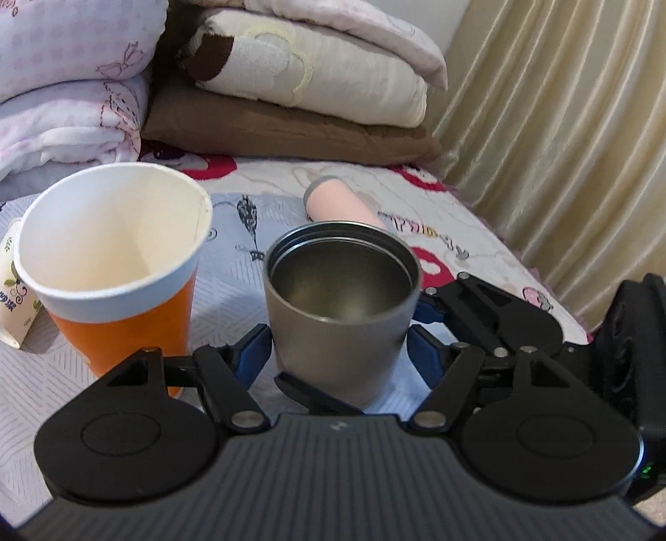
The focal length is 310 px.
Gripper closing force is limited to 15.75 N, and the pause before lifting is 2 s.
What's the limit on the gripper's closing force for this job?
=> 15.75 N
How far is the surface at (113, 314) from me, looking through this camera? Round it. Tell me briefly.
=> Looks like 8 centimeters.
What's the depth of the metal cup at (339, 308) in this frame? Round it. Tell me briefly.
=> The camera is 18 centimeters from the metal cup at (339, 308).
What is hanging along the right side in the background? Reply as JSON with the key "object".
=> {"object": "curtain"}
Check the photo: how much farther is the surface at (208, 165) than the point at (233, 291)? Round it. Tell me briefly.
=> The surface at (208, 165) sits 20 centimeters further back.
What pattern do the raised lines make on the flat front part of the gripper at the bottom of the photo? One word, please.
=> Ridges
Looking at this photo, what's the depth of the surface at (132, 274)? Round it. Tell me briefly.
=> About 15 centimeters from the camera.
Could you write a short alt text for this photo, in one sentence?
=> A black robotic gripper holds a metal cup beside a paper cup on a bed, with folded bedding and a curtain behind.
